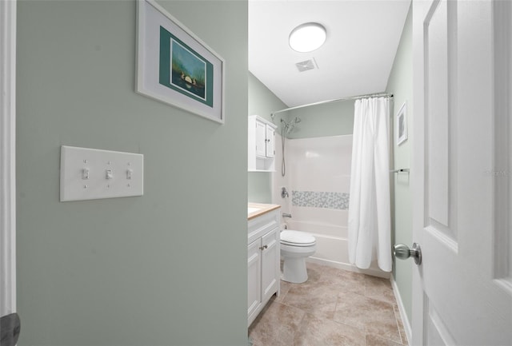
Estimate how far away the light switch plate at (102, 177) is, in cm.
49.7
